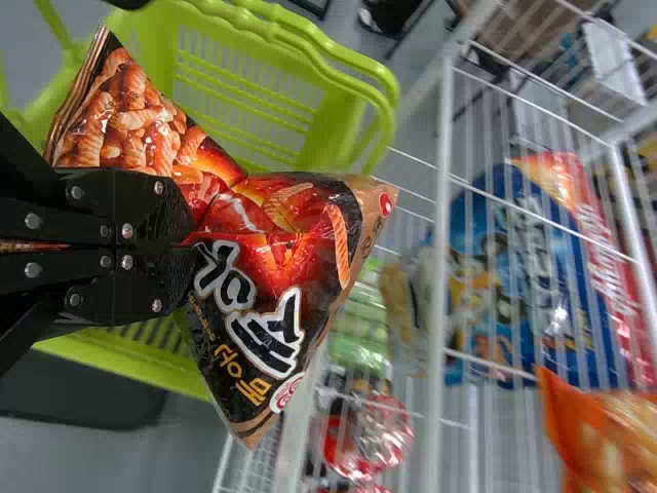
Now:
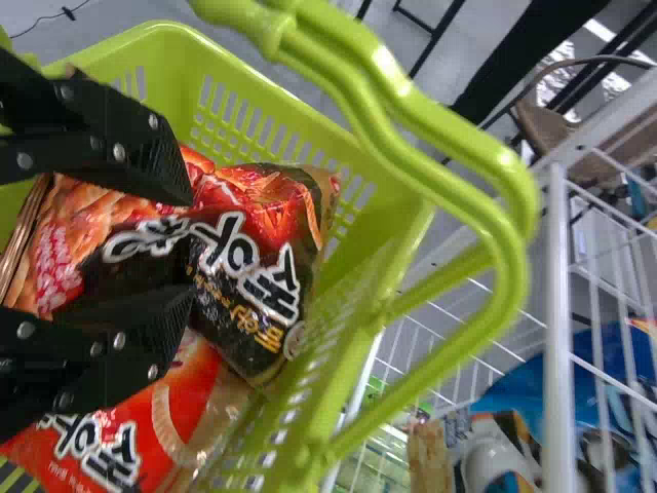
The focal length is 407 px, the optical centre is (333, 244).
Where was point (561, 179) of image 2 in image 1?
[450, 67]
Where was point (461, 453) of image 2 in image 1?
[411, 273]
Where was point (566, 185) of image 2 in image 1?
[453, 71]
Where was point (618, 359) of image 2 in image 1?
[501, 188]
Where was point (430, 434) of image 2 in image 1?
[393, 270]
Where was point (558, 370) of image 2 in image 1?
[442, 188]
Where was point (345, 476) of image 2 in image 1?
[340, 324]
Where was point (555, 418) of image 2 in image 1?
[439, 212]
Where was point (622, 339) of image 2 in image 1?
[503, 175]
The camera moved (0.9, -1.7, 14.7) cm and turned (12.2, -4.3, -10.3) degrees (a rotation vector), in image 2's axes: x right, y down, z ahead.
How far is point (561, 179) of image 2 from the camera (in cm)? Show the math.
Same point in image 1: (450, 67)
Lens distortion: small
Corrected for the turn = (450, 67) rotated by (-12.2, 4.3, 10.3) degrees = (497, 184)
Shift in x = 497 - 561 = -64 px
Pixels from centre = 497 - 333 = 164 px
Depth = (focal length * move right - pixels from centre * move ahead) / shift = (407 * 0.9 - 164 * 14.7) / (-64) = (366.3 - 2410.8) / (-64) = -2044.5 / (-64) = 31.9 cm
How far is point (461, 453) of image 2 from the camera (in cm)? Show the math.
Same point in image 1: (411, 273)
Lens distortion: small
Corrected for the turn = (411, 273) rotated by (-12.2, 4.3, 10.3) degrees = (432, 381)
Shift in y = 381 - 453 = -72 px
Pixels from centre = 381 - 244 = 137 px
Depth = (focal length * move down - pixels from centre * move ahead) / shift = (407 * (-1.7) - 137 * 14.7) / (-72) = (-691.9 - 2013.9) / (-72) = -2705.8 / (-72) = 37.6 cm
